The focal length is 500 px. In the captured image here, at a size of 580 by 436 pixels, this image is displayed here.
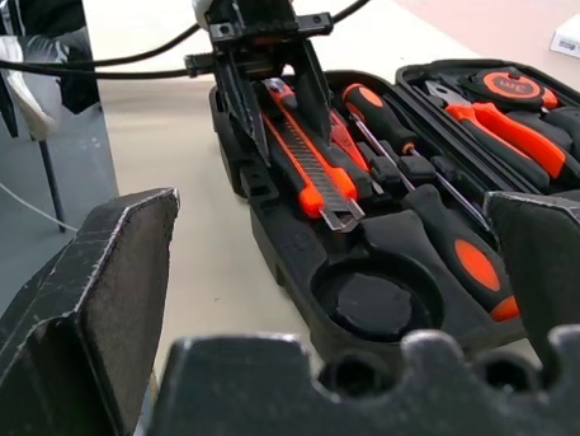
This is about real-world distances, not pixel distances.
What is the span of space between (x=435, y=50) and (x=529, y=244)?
1.596ft

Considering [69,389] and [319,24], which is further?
[319,24]

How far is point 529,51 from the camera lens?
1.797 feet

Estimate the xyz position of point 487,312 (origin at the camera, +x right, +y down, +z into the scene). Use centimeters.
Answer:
(8.5, 4.0, 21.5)

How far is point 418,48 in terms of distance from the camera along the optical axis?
1.707 ft

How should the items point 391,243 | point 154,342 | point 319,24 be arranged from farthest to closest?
point 319,24 → point 391,243 → point 154,342

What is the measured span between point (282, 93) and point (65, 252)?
26.8cm

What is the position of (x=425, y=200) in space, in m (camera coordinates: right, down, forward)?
(0.073, -0.010, 0.266)

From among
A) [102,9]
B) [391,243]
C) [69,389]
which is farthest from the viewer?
[102,9]

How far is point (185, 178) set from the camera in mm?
299

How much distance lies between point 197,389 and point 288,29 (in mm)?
257

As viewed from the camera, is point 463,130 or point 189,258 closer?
point 189,258

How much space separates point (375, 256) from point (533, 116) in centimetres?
20.7

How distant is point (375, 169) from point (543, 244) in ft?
0.685

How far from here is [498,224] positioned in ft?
0.325

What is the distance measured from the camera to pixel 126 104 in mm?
367

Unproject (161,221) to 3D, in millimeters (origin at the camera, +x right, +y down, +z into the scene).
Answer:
(-24, 1, 95)

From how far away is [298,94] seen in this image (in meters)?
0.307

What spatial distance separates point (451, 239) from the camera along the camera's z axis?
245 mm

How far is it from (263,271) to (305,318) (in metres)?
0.039

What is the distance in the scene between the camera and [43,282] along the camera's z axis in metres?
0.064

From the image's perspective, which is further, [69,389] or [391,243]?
[391,243]

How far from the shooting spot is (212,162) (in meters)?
0.315
